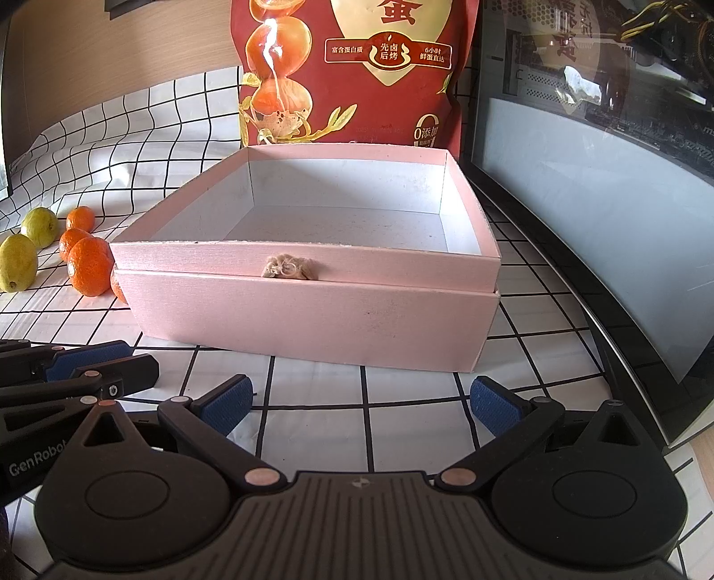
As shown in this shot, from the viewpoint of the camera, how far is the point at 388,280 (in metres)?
0.14

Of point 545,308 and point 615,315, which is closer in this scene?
point 615,315

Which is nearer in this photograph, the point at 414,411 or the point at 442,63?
the point at 414,411

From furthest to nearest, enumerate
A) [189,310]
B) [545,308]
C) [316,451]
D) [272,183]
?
[272,183], [545,308], [189,310], [316,451]

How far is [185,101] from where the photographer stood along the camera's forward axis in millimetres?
347

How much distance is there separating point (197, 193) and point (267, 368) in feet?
0.47

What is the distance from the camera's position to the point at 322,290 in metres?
0.14

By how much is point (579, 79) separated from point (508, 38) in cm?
12.5

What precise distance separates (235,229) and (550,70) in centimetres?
34.8

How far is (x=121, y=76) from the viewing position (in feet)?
1.00

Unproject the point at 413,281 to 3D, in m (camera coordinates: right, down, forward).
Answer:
(0.022, -0.008, 0.136)

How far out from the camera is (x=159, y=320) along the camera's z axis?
165mm

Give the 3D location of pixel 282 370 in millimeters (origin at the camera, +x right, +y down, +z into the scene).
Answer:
(-40, 35, 166)

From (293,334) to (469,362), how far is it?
8.9 cm

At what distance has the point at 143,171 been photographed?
33.8cm

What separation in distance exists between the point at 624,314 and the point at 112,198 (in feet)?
1.71

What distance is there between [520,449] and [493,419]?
4.7 cm

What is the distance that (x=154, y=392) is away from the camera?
0.15 m

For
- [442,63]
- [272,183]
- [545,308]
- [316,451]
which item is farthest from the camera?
[272,183]

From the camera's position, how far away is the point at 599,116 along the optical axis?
0.18m

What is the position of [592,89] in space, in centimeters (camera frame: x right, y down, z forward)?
(19.2, -17.5, 18.1)

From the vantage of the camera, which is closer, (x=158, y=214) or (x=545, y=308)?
(x=158, y=214)

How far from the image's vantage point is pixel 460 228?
0.21 meters
